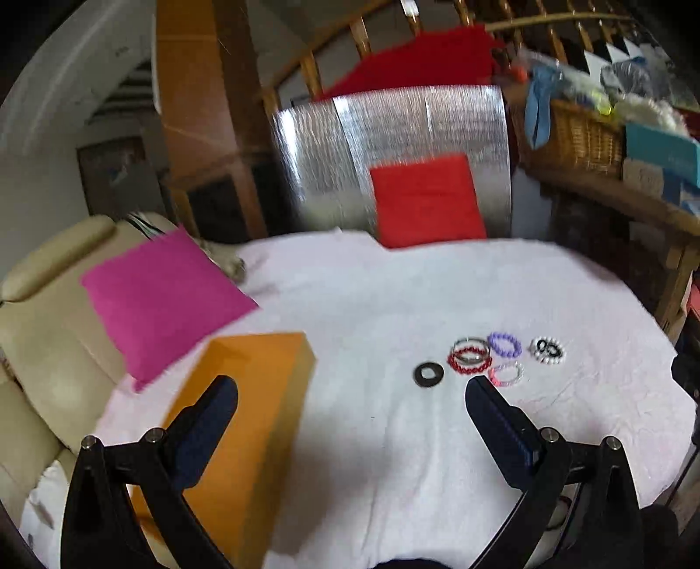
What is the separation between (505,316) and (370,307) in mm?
277

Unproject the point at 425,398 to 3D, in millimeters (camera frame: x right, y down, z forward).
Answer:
(103, 134, 341)

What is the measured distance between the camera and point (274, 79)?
34.59 inches

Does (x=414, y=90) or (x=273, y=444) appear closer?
(x=273, y=444)

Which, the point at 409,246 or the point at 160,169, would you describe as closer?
the point at 409,246

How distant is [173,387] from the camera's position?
454 mm

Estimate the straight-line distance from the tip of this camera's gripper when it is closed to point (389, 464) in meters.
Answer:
0.216

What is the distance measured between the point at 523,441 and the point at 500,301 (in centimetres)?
49.3

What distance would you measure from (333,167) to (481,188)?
63.5cm

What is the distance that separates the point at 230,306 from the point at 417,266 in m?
0.495

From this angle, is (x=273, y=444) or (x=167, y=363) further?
(x=167, y=363)

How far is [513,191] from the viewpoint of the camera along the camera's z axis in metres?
0.949

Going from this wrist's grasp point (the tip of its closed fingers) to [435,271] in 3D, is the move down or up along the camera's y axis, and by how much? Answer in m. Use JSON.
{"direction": "up", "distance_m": 0.107}

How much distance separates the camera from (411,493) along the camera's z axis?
0.770 ft

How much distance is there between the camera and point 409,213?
3.020 ft

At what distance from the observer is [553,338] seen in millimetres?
364

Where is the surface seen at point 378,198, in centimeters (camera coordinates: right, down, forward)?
(11.3, -39.7, 99.3)

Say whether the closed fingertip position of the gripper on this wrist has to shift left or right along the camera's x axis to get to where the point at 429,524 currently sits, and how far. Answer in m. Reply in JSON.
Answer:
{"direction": "right", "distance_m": 0.084}

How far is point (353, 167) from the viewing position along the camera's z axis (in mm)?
1033

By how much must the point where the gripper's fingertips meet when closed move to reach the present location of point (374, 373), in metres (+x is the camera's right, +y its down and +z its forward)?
(0.039, 0.077, 0.275)

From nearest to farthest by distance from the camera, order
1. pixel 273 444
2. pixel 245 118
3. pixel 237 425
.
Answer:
pixel 273 444
pixel 237 425
pixel 245 118

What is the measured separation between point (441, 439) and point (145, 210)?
4.761m

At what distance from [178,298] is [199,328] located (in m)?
0.090

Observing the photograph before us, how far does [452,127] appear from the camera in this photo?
0.860 metres

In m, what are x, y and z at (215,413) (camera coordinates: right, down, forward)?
(-0.050, 0.042, 0.085)

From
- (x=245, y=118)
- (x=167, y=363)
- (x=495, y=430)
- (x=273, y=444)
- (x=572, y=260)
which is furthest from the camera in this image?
(x=245, y=118)

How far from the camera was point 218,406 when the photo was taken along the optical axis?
8.8 cm
